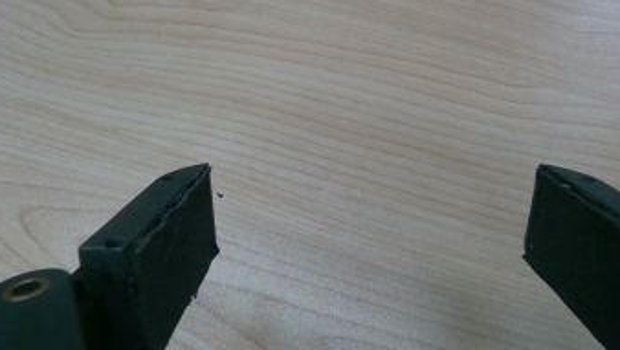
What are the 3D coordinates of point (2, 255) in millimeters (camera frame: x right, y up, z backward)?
(-103, -27, -142)

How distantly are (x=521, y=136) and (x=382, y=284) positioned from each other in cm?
8.3

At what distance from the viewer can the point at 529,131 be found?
6.02 inches

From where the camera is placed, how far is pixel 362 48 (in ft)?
0.612

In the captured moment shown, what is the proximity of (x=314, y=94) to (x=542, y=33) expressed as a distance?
4.58 inches

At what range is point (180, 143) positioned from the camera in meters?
0.162

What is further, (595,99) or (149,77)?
(149,77)

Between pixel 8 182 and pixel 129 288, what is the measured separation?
128 millimetres

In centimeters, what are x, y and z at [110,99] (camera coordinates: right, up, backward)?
(-8.7, 3.3, -17.9)

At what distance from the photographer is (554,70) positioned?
0.170m

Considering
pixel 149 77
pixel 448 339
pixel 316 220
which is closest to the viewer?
pixel 448 339

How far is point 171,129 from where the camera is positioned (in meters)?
0.167

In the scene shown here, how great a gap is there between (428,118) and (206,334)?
0.113 metres

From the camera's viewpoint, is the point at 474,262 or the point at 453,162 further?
the point at 453,162

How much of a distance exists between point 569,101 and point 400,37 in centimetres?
8.0

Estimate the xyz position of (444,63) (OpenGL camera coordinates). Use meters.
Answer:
(0.062, 0.051, -0.177)

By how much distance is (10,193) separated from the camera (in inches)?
6.12

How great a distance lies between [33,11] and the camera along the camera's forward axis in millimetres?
220

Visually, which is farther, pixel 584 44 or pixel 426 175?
pixel 584 44

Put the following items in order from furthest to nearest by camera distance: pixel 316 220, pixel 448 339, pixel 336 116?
pixel 336 116, pixel 316 220, pixel 448 339

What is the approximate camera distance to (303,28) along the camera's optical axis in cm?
19.7

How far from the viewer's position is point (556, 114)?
156mm
